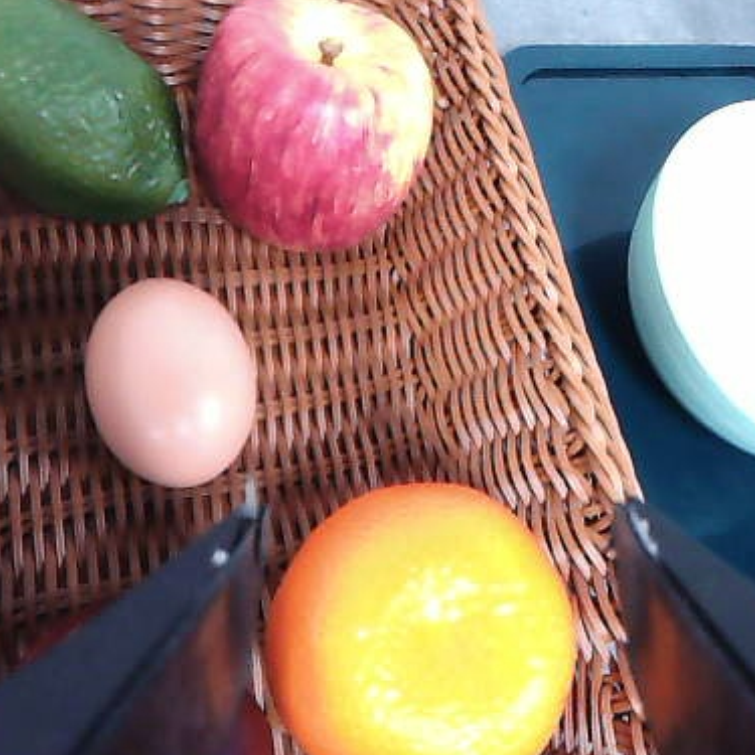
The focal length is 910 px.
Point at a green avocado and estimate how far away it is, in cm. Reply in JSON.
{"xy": [39, 91], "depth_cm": 24.5}
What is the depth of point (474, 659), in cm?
21.4
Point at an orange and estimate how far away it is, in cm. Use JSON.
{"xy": [423, 635], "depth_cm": 21.3}
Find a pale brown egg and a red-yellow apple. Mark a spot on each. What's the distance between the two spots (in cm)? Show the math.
Pale brown egg: at (172, 381), depth ≈ 23.9 cm
Red-yellow apple: at (315, 117), depth ≈ 25.0 cm
Gap in the image plane ≈ 8.0 cm
Depth gap = 25.0 - 23.9 = 1.1 cm
Straight-line distance = √(gap in the image plane² + depth gap²) = √(8.0² + 1.1²) = 8.1 cm
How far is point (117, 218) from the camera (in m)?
0.273
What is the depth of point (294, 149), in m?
0.253
